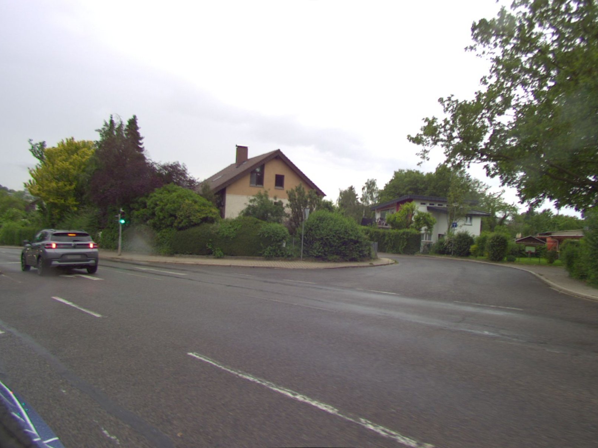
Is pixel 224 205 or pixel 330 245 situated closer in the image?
pixel 330 245

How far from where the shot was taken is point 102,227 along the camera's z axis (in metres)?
33.6

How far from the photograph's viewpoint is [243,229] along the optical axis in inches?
845

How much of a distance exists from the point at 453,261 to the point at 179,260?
21.6 m

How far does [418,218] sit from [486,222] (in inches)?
840

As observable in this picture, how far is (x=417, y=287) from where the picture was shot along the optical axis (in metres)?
11.4

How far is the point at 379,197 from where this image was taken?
7067 cm

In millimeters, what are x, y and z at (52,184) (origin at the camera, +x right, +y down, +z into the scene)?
(-24530, -3778, 38393)

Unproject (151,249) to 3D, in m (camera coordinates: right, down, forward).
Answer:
(-9.59, 1.65, 24.84)

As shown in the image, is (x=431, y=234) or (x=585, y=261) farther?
(x=431, y=234)

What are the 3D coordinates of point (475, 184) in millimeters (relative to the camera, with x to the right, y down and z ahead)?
(26301, -5716, 54388)

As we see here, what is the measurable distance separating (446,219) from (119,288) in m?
40.0

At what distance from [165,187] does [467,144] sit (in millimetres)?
20118

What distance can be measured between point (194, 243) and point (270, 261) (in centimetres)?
491

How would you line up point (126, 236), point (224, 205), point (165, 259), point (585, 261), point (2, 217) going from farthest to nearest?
point (2, 217) > point (224, 205) > point (126, 236) > point (165, 259) > point (585, 261)

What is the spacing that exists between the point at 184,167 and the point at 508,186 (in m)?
24.5

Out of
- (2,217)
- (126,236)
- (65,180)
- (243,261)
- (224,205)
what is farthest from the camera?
(2,217)

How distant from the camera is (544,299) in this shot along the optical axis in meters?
9.38

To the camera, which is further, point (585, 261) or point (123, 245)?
point (123, 245)

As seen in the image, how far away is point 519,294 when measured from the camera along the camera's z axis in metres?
10.2

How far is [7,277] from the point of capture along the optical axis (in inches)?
501

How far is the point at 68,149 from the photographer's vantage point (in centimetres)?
3890

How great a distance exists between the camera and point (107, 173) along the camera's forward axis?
1166 inches
